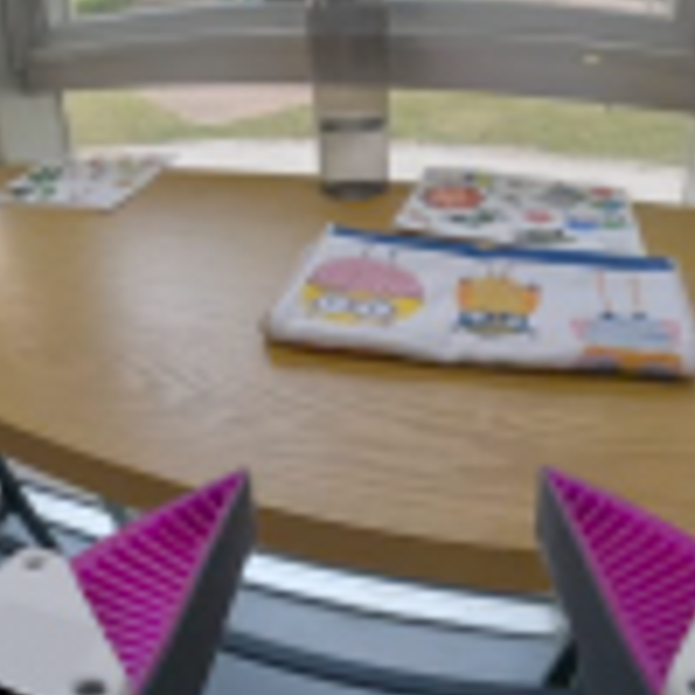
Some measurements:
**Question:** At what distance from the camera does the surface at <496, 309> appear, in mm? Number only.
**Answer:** 370

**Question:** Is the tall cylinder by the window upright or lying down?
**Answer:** It is standing upright.

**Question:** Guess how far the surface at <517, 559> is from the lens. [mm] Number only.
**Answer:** 250

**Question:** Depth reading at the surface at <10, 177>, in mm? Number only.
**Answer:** 665

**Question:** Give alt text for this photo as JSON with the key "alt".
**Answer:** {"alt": "A gripper with magenta ridged fingers facing a wooden table that holds a white pouch with cartoon faces, patterned sheets and a tall cylinder near a window"}

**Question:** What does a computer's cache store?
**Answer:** Frequently used data for quick access

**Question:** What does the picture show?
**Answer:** A gripper's two fingers point towards a wooden table by a window, with a cartoon-printed pouch, colourful sheets and a tall cylindrical container on it.

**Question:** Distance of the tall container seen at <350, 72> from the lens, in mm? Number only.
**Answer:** 478

